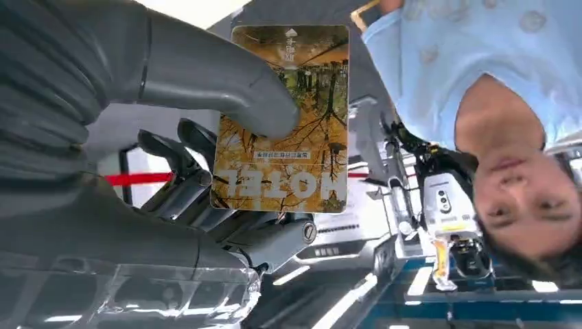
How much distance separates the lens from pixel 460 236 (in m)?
1.649

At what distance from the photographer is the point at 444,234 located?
5.517ft

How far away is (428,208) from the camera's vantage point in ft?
5.676

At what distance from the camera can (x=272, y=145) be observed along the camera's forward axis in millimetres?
126

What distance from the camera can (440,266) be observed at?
1670 millimetres

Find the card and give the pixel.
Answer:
(317, 130)

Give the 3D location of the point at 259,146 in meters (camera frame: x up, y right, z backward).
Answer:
(0.009, -0.014, -0.127)

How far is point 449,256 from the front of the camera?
1.673m

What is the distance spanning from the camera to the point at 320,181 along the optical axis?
0.122m

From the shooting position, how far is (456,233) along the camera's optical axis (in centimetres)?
165.4

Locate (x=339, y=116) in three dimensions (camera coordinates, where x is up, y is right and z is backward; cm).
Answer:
(2.1, 2.0, -12.5)
